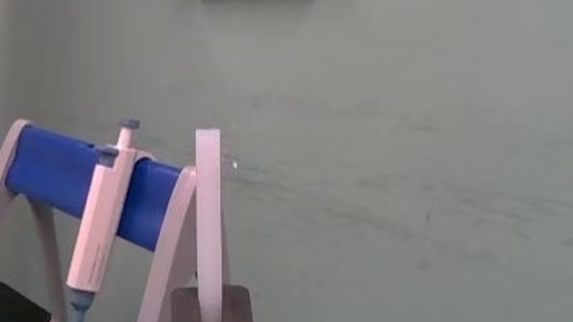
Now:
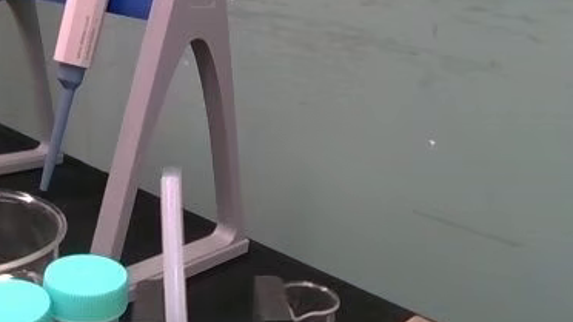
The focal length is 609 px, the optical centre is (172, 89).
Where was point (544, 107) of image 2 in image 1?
[537, 302]
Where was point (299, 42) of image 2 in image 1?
[300, 215]
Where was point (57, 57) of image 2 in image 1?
[70, 281]
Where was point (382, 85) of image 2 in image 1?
[381, 265]
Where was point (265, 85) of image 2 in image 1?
[269, 253]
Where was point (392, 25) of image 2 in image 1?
[387, 208]
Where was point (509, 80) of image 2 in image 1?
[501, 273]
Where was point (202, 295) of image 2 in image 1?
out of view
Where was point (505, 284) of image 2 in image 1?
out of view
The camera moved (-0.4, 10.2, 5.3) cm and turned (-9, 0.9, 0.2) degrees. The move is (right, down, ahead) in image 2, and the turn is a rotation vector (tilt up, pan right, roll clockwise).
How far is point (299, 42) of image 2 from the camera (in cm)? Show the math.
Same point in image 1: (300, 215)
Lens distortion: small
With the camera's turn undone = (300, 215) rotated by (9, -0.9, -0.2) degrees = (288, 117)
Parallax in y = 117 − 42 = 75 px
Pixels from centre = 117 − 89 = 28 px
Depth = (focal length × move down − pixels from centre × move ahead) / parallax = (609 × 10.2 − 28 × 5.3) / 75 = (6211.8 − 148.4) / 75 = 6063.4 / 75 = 80.8 cm
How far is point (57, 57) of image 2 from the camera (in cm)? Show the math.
Same point in image 1: (70, 281)
Lens distortion: small
With the camera's turn undone = (70, 281) rotated by (9, -0.9, -0.2) degrees = (64, 181)
Parallax in y = 181 − 57 = 124 px
Pixels from centre = 181 − 89 = 92 px
Depth = (focal length × move down − pixels from centre × move ahead) / parallax = (609 × 10.2 − 92 × 5.3) / 124 = (6211.8 − 487.6) / 124 = 5724.2 / 124 = 46.2 cm
